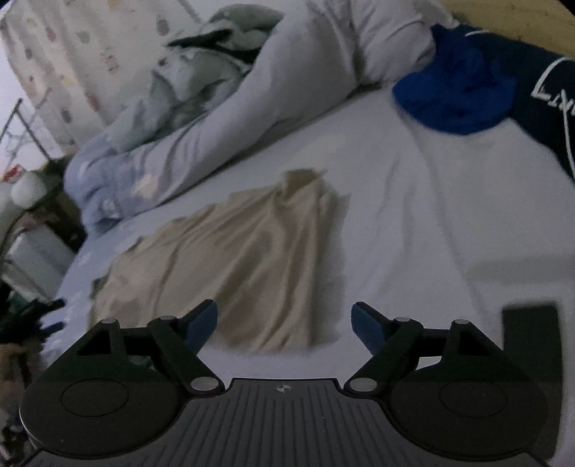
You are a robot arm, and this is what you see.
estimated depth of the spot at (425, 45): 496 mm
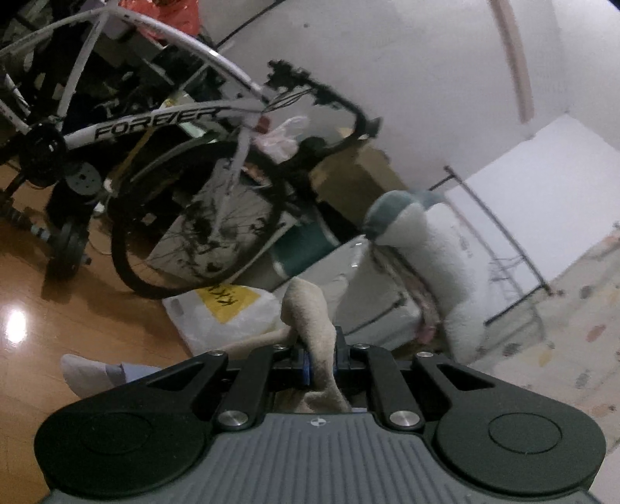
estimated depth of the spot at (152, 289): 788 mm
